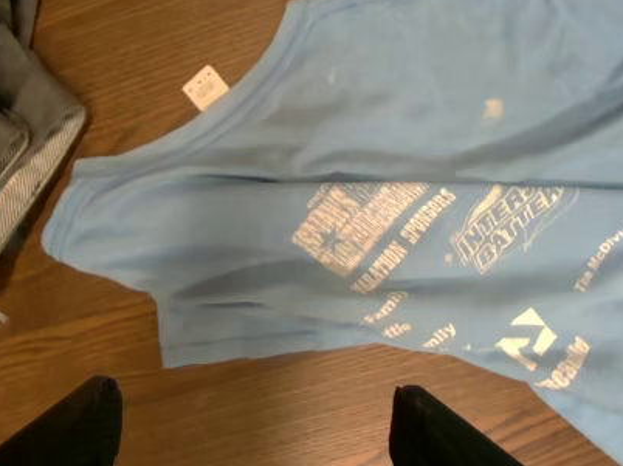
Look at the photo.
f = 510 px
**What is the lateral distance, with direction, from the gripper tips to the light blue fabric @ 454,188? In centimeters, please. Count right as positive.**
+13.9

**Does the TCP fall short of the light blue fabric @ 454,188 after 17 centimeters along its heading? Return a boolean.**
true

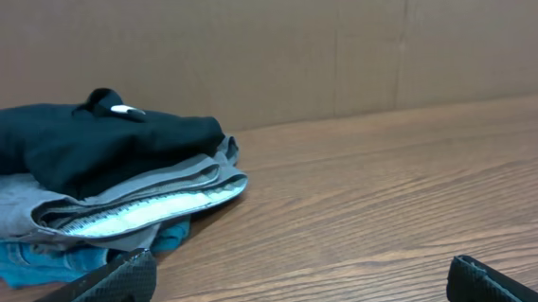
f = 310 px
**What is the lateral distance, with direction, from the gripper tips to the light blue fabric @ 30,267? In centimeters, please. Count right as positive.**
-25.6

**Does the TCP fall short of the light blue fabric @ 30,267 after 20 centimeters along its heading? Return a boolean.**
false

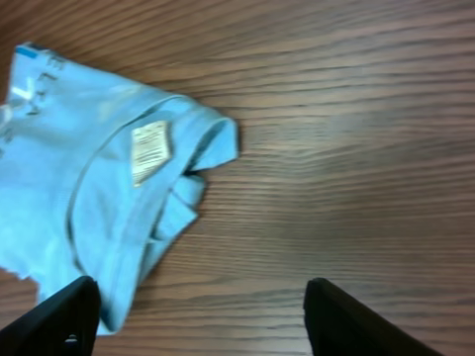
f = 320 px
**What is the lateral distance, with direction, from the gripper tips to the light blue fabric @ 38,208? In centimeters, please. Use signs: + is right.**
-12.1

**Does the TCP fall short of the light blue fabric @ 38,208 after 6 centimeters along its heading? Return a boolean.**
true

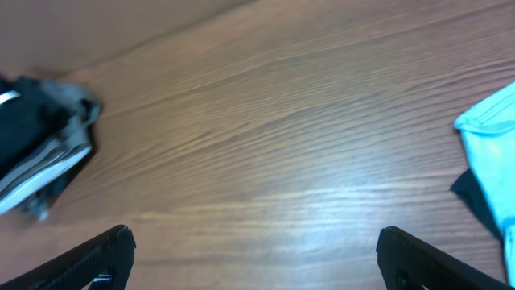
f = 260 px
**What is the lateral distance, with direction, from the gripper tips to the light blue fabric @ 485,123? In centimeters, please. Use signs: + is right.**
+26.1

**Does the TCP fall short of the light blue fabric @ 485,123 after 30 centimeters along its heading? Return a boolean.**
false

